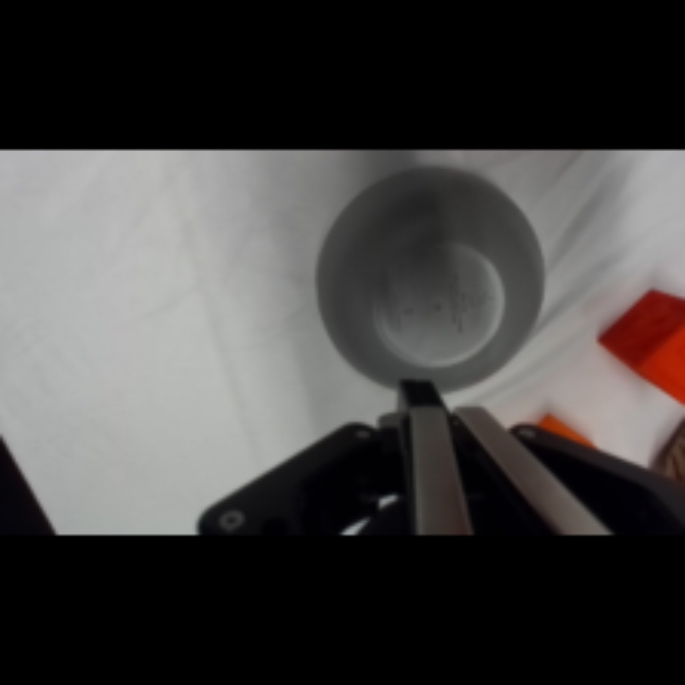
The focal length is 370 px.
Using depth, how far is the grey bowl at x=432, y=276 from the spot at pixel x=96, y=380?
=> 31.8 centimetres.
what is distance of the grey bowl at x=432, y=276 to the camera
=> 23.7 centimetres.
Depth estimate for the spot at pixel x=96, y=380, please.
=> 34.6 centimetres.
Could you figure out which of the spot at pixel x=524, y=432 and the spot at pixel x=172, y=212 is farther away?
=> The spot at pixel x=172, y=212.
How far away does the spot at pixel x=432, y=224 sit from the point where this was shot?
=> 23.6 centimetres.
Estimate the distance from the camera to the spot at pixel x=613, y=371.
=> 31.6 centimetres.
